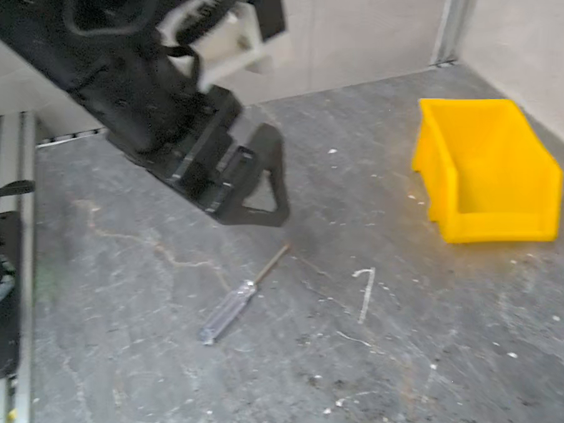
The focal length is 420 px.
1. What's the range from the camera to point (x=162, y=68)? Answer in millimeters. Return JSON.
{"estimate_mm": 256}
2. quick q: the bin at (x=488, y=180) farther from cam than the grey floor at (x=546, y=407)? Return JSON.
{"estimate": true}
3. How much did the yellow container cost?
The photo can't show what it cost.
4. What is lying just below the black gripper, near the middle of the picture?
A screwdriver with a clear handle
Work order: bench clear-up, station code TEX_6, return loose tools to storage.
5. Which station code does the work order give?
TEX_6
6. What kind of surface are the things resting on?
They are on a scuffed grey surface with pale marks and bits of debris.
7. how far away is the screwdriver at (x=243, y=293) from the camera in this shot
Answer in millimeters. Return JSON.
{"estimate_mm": 421}
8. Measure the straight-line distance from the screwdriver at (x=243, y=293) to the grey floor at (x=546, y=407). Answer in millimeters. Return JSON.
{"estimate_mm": 291}
